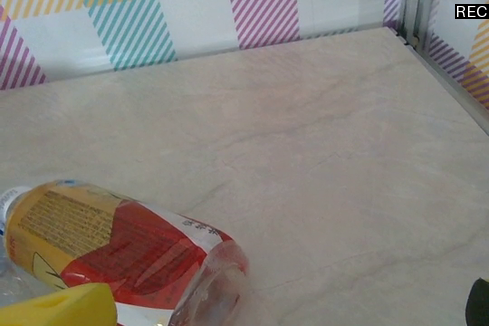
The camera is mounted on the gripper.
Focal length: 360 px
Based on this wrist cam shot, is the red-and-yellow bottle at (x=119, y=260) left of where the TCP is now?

Yes

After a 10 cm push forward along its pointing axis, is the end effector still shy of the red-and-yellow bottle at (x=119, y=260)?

No

